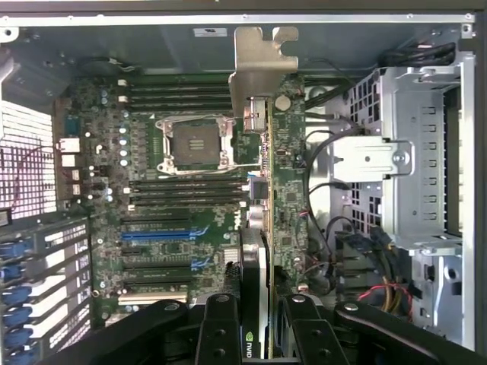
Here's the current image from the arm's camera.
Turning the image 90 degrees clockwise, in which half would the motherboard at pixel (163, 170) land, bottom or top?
Top.
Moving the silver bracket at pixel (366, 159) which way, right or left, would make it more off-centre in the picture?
Right.
